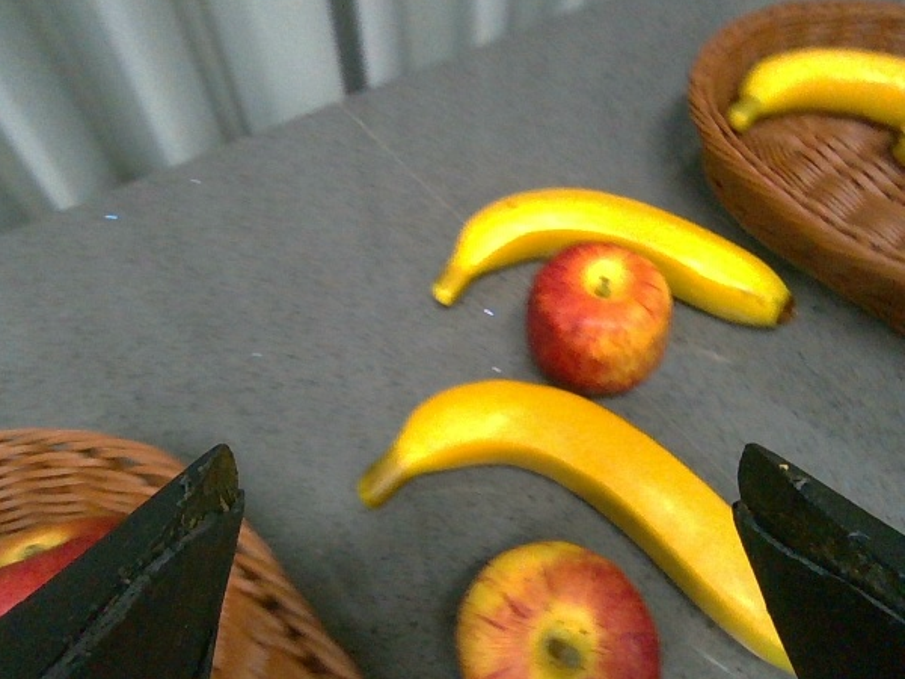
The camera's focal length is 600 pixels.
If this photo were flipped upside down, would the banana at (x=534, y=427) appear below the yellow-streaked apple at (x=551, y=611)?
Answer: yes
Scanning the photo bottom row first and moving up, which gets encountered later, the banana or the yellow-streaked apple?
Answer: the banana
